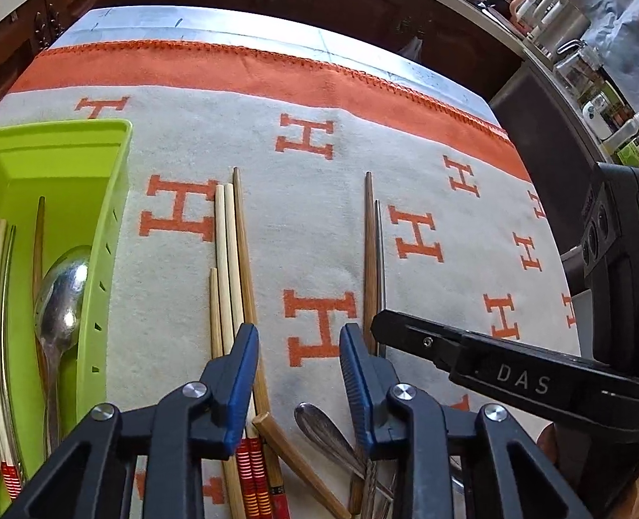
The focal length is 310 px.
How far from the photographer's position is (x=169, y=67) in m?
0.217

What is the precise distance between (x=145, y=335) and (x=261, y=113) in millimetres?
186

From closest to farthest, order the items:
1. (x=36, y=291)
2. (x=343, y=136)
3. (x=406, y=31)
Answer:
(x=36, y=291) → (x=343, y=136) → (x=406, y=31)

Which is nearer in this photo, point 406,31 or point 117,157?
point 117,157

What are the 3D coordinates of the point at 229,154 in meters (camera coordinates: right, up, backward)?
(-0.063, 0.074, -0.201)

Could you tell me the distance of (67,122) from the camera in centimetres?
11.8

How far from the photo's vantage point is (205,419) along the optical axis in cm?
6.9

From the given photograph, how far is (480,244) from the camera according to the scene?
0.264 meters

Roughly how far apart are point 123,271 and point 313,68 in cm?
26.6

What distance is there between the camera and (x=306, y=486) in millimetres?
136

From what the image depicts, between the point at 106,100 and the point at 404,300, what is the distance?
278mm

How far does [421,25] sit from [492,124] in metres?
0.476

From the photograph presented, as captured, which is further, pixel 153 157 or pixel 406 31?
pixel 406 31

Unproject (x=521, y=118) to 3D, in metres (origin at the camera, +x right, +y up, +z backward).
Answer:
(0.613, 0.412, -0.708)

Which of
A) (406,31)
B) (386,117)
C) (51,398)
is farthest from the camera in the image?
(406,31)

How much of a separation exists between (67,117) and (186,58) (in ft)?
0.415

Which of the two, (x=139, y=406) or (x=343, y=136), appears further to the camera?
(x=343, y=136)

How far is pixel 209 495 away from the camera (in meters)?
0.117

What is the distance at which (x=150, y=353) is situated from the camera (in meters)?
0.137

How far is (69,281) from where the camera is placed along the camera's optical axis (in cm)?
12.1

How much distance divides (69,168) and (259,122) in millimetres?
146

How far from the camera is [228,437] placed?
0.066 metres

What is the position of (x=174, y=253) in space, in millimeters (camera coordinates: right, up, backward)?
(-82, 3, -162)
